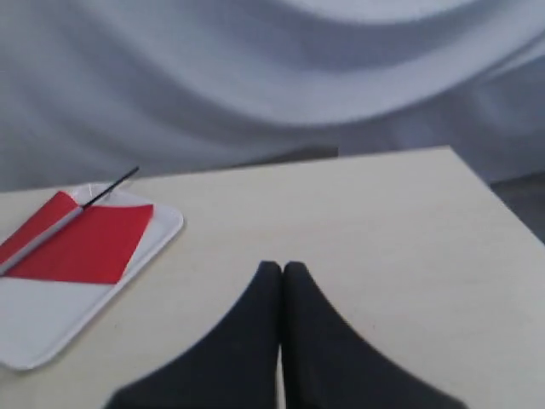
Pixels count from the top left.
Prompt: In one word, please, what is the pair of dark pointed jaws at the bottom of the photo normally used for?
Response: Grasping

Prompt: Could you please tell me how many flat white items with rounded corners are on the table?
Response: There is one flat white item with rounded corners.

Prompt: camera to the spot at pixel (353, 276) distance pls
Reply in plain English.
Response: The distance from the camera to the spot at pixel (353, 276) is 48.3 cm.

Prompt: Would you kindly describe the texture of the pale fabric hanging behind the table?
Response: Soft, draped folds

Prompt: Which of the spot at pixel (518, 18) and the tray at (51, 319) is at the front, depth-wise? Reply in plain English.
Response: Comparing how far the spot at pixel (518, 18) and the tray at (51, 319) are from the camera, the nearer is the tray at (51, 319).

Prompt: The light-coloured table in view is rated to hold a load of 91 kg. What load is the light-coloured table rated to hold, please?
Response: 91 kg

